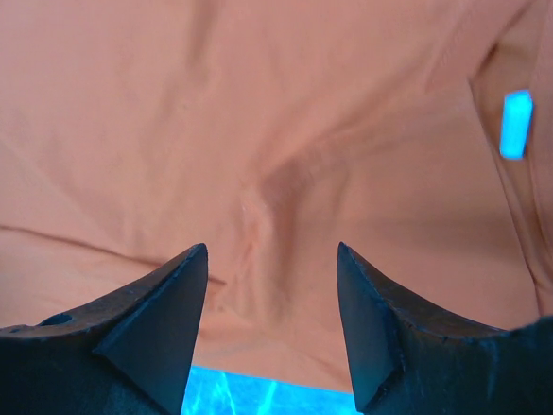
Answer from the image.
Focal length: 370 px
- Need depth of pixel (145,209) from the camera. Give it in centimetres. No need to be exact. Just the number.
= 26
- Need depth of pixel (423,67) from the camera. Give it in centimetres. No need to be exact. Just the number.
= 18
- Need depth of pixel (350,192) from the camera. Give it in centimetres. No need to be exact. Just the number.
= 21
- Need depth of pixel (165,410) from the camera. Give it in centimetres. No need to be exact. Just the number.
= 10
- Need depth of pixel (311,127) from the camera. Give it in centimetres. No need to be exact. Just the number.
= 21
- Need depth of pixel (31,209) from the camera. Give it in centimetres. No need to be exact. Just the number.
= 30
